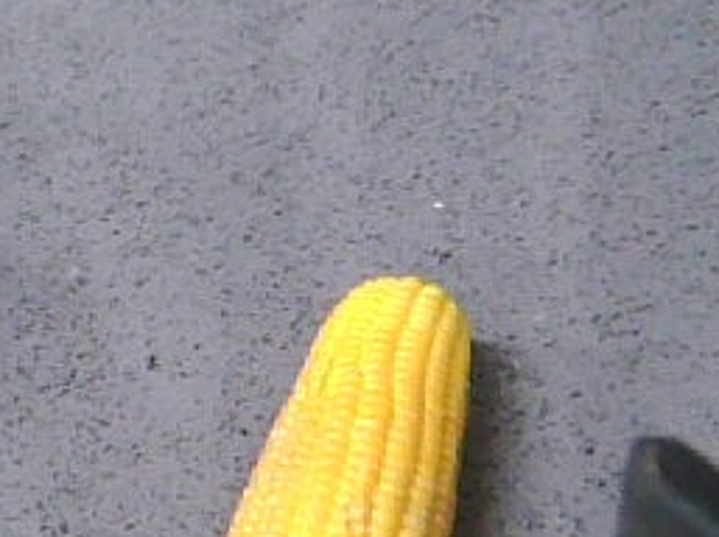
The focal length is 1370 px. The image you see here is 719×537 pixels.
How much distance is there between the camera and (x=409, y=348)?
35.1 cm

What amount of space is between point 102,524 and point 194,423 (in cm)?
4.0

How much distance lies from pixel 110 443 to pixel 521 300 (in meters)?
0.13

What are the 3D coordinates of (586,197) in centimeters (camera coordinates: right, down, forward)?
(7.1, -2.3, 44.4)

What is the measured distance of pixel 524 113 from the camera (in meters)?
0.47

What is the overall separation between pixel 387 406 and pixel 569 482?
0.206 feet

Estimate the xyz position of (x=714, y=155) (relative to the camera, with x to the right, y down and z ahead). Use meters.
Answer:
(0.113, -0.037, 0.453)

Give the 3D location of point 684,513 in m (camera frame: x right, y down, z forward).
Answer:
(0.023, 0.017, 0.103)

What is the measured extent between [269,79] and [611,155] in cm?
12.7

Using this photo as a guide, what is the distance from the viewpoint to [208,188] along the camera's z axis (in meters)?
0.46

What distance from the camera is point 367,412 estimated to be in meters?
0.33

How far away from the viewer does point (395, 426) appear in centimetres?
33.2

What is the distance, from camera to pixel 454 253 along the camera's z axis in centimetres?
43.1

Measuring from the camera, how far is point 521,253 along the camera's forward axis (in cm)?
42.8

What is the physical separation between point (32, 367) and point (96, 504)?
0.06 metres

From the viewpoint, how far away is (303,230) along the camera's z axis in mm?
443

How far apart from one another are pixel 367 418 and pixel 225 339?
92mm

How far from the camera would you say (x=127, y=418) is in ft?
1.29
